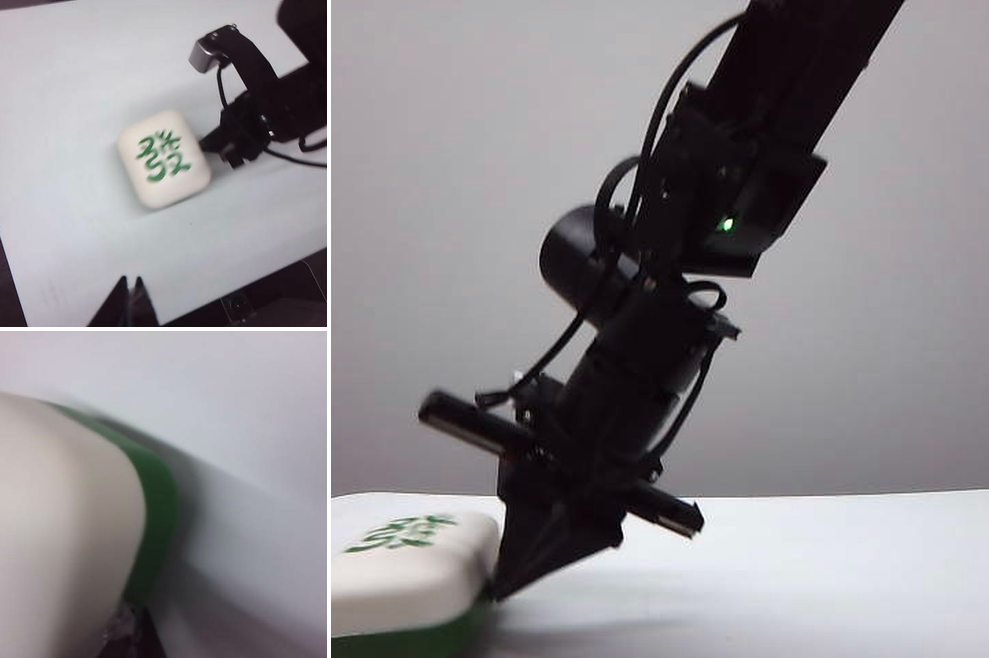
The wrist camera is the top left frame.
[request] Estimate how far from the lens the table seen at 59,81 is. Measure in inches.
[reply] 16.2 in.
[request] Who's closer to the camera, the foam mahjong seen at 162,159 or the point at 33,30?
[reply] The foam mahjong seen at 162,159.
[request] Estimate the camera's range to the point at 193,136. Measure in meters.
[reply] 0.356 m.
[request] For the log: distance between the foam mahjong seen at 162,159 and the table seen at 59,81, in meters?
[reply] 0.189 m.
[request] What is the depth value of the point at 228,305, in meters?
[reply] 0.930 m.
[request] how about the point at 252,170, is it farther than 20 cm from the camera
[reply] Yes.
